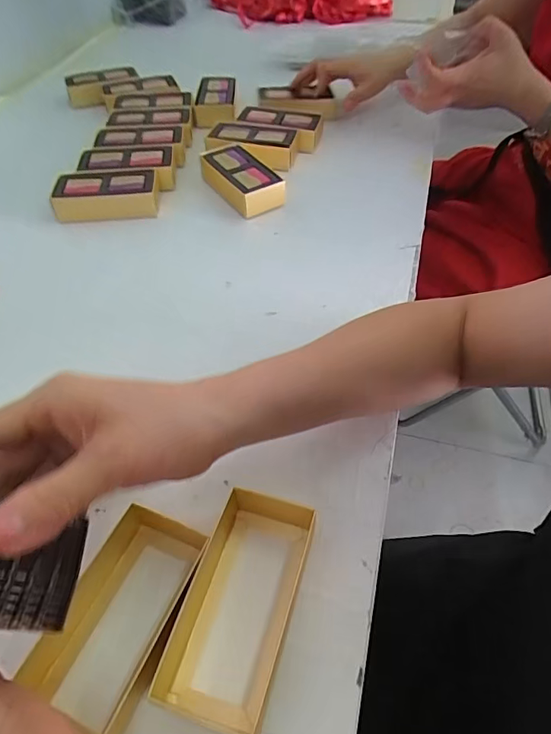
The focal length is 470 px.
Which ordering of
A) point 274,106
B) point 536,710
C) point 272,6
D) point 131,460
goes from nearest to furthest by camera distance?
point 131,460
point 536,710
point 274,106
point 272,6

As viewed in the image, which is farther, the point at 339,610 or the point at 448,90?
the point at 448,90

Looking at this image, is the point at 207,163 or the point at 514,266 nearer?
the point at 207,163

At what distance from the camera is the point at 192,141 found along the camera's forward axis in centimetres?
62.9

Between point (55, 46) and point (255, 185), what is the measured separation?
610 millimetres

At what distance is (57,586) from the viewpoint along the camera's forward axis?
0.192 metres

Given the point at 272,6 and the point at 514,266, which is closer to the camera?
the point at 514,266

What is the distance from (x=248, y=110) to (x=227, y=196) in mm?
184

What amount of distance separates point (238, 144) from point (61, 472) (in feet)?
1.666

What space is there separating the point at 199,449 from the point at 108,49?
3.648ft

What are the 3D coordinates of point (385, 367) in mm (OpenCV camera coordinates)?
(72, 0, 306)

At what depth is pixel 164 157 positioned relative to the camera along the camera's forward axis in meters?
0.561

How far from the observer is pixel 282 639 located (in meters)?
0.268

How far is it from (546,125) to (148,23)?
787 millimetres

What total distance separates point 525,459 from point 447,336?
0.974 m

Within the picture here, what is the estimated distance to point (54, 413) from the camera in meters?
0.209

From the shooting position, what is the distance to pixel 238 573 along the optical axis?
28.9 centimetres

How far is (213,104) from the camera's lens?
0.649 m

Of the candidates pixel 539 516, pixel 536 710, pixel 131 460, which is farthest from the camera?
pixel 539 516

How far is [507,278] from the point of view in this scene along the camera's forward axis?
0.785m

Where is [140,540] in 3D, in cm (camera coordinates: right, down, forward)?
(-8.6, 11.0, 29.8)

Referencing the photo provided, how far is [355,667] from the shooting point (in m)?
0.257

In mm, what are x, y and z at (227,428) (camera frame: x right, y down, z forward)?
(-24, 31, 236)
